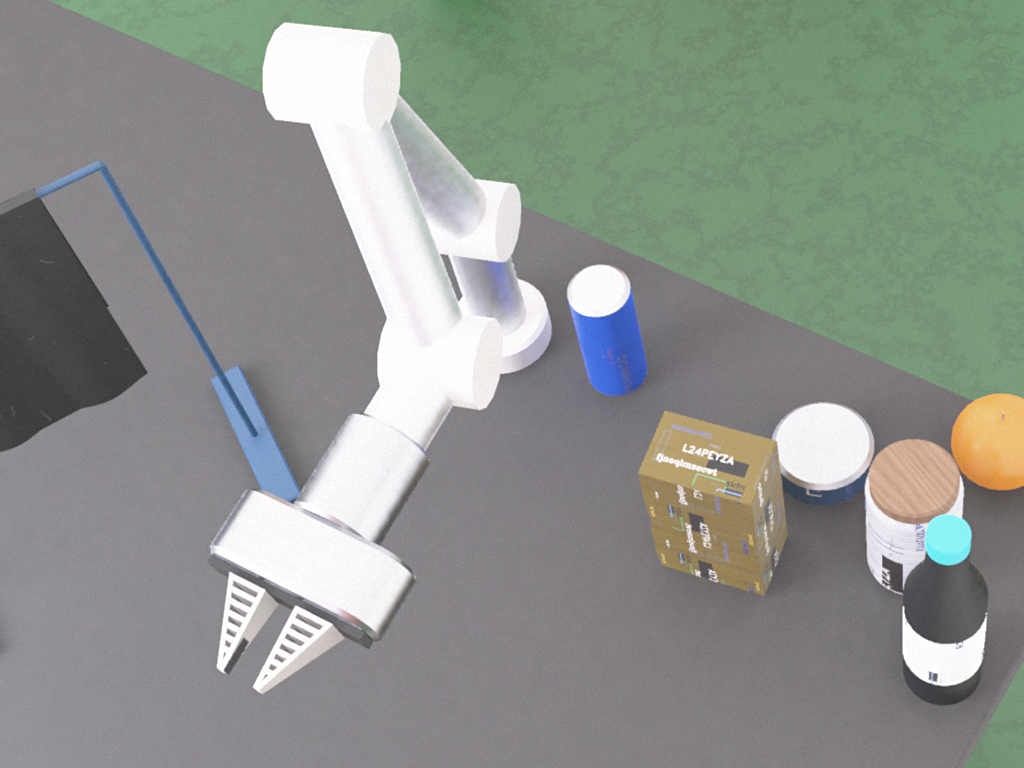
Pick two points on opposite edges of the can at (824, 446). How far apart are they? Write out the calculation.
Physical span ≈ 8.7 cm
Edges: (815, 403), (836, 503)
Span in the image = √((836 - 815)² + (503 - 403)²) = 102 px
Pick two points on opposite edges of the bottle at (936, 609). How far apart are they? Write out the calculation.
Physical span ≈ 5.8 cm
Edges: (903, 609), (986, 609)
Span in the image = 986 - 903 = 83 px
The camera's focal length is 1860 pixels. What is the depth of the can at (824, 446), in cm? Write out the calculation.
Distance from the camera = focal length × physical span / span in the image = 1860 × 8.7 / 102 = 158.6 cm
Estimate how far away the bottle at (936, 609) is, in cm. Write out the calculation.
Distance from the camera = focal length × physical span / span in the image = 1860 × 5.8 / 83 = 130.0 cm
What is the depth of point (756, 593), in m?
1.519
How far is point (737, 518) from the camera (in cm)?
141.6
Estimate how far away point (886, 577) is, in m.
1.481
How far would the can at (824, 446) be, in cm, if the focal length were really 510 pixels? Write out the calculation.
Distance from the camera = focal length × physical span / span in the image = 510 × 8.7 / 102 = 43.5 cm
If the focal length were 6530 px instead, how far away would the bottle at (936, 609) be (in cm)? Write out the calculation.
Distance from the camera = focal length × physical span / span in the image = 6530 × 5.8 / 83 = 456.3 cm
